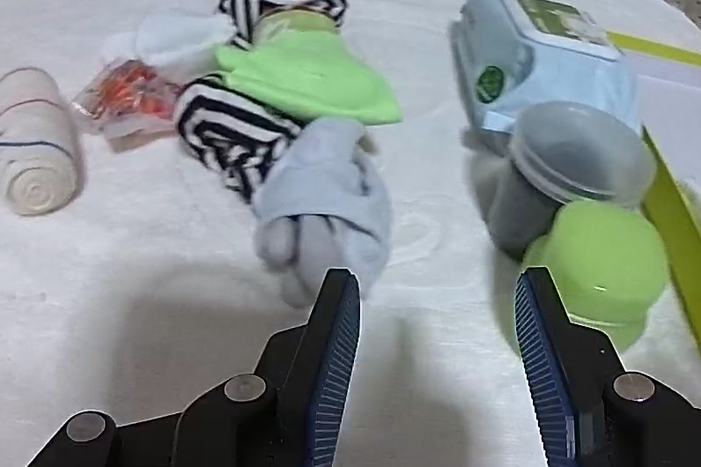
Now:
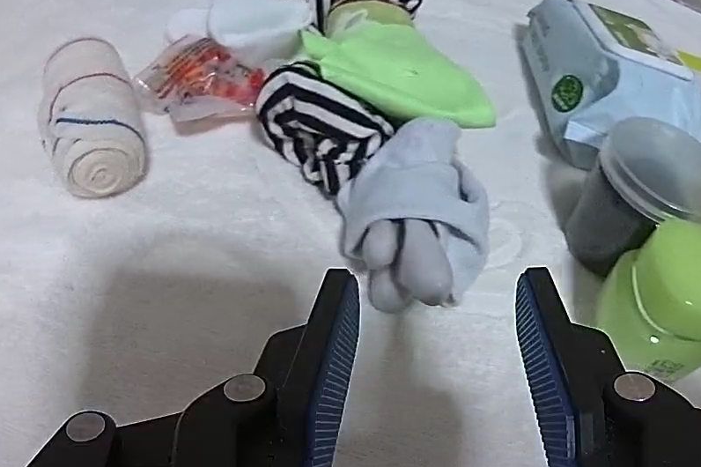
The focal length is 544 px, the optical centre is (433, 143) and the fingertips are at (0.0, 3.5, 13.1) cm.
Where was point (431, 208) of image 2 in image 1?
[326, 204]
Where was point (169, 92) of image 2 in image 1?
[103, 113]
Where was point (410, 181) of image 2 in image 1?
[307, 179]
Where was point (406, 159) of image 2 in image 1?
[306, 159]
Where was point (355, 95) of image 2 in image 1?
[260, 101]
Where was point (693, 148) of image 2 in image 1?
[614, 128]
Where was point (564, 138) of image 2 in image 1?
[486, 129]
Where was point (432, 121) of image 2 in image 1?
[334, 120]
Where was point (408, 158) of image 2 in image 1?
[307, 157]
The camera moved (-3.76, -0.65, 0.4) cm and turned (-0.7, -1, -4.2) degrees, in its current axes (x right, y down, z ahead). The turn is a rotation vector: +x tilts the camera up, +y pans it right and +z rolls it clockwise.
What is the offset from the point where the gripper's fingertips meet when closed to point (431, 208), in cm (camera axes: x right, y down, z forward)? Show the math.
In image 1: (326, 204)
Lens distortion: small
Corrected for the turn = (326, 204) rotated by (0.7, 1, 4.2) degrees = (332, 189)
Disparity in x = 332 - 431 = -99 px
Pixels from centre = 332 - 433 = -101 px
Depth = (focal length × move right - pixels from centre × move ahead) / disparity = (544 × (-3.76) - (-101) × 0.4) / (-99) = (-2045.44 - (-40.4)) / (-99) = -2005.04 / (-99) = 20.3 cm
Right of the camera = (x - centre x) × depth / focal length = (431 - 433) × 20.3 / 544 = -0.1 cm
Down from the camera = (y - centre y) × depth / focal length = (208 - 143) × 20.3 / 544 = 2.4 cm
From the fingertips = (right, down, depth) - fingertips = (-0.1, 2.4, 20.3) - (0.0, 3.5, 13.1) = (-0.1, -1.1, 7.2) cm
Between the fingers? no
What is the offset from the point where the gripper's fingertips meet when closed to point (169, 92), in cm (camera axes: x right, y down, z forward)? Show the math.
In image 1: (103, 113)
Lens distortion: too large to triangulate
Estimated depth ≈ 25.1 cm
Right of the camera ≈ -13.3 cm
Down from the camera ≈ -2.5 cm
From the fingertips = (right, down, depth) - fingertips = (-13.3, -2.5, 25.1) - (0.0, 3.5, 13.1) = (-13.3, -6.0, 12.0) cm
Between the fingers? no
